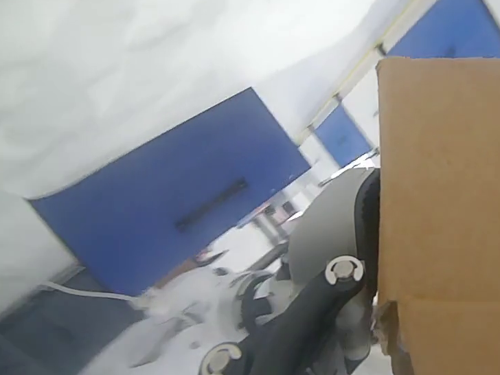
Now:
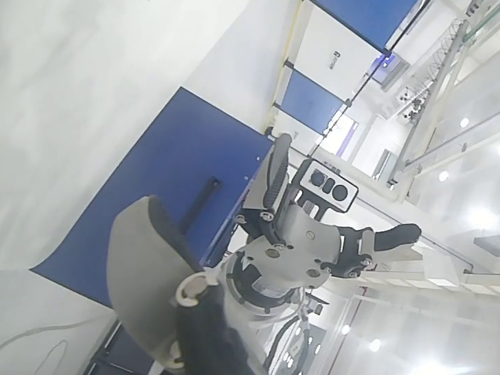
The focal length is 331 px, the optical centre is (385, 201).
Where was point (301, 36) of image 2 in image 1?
[359, 78]
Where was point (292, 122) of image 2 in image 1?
[318, 148]
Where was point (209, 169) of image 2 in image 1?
[241, 171]
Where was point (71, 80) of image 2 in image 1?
[164, 47]
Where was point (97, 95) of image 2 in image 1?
[179, 69]
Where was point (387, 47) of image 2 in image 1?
hidden
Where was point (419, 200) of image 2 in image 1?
hidden
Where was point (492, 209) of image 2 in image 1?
hidden
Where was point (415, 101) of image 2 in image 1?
hidden
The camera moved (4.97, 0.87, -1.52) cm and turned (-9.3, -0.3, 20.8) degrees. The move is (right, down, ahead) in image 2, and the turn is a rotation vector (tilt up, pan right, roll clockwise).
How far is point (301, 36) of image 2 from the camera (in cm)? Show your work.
In image 1: (359, 78)
Lens distortion: small
Without the rotation = (359, 78) rotated by (9.3, 0.3, -20.8) degrees = (304, 33)
Disparity in x = 304 − 301 = 3 px, too small to triangulate
Depth by eye ≈ 406.1 cm
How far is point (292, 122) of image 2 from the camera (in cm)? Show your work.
In image 1: (318, 148)
Lens distortion: small
Without the rotation = (318, 148) rotated by (9.3, 0.3, -20.8) degrees = (293, 121)
Disparity in x = 293 − 292 = 1 px, too small to triangulate
Depth by eye ≈ 572.8 cm
